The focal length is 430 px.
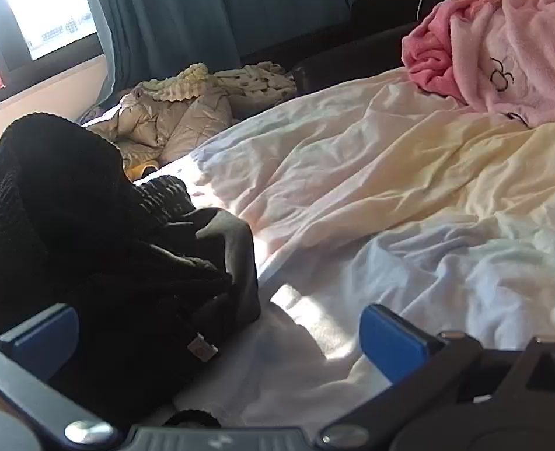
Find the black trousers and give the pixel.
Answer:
[64, 237]

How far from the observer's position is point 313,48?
1.762 metres

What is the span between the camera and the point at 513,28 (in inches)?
19.98

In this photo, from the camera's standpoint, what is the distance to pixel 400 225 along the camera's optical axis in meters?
0.407

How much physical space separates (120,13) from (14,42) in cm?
53.5

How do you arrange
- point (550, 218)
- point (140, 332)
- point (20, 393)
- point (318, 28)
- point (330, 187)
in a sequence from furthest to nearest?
1. point (318, 28)
2. point (330, 187)
3. point (550, 218)
4. point (140, 332)
5. point (20, 393)

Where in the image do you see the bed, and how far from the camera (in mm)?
[460, 208], 410 mm

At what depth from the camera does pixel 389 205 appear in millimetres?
427

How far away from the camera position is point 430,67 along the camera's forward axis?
0.642 meters

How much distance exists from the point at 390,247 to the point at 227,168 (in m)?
0.312

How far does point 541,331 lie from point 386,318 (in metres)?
0.187

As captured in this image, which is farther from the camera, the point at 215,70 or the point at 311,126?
the point at 215,70

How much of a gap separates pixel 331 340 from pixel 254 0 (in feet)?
5.577

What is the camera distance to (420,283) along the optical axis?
1.042 ft

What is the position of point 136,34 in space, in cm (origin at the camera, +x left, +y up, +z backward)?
(52.8, 73.5, -149.8)

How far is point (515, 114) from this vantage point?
0.527m

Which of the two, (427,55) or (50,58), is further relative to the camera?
(50,58)

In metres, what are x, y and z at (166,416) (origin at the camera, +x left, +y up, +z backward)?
(0.068, -0.125, -0.257)

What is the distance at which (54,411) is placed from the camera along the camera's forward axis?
0.193 feet
